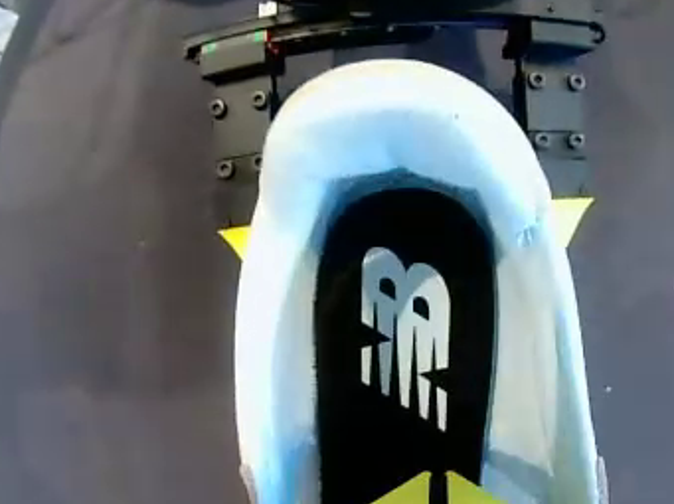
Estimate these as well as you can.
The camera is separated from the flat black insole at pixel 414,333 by 5 inches.
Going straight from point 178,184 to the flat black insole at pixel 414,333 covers 6 inches.
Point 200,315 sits 8 inches from the camera.
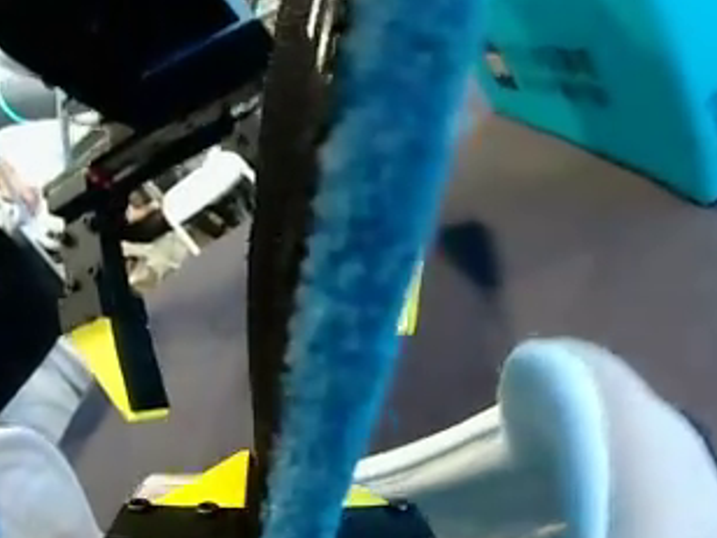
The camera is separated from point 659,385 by 7 inches.
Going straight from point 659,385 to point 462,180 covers 12 inches.
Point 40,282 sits 37 inches from the camera.
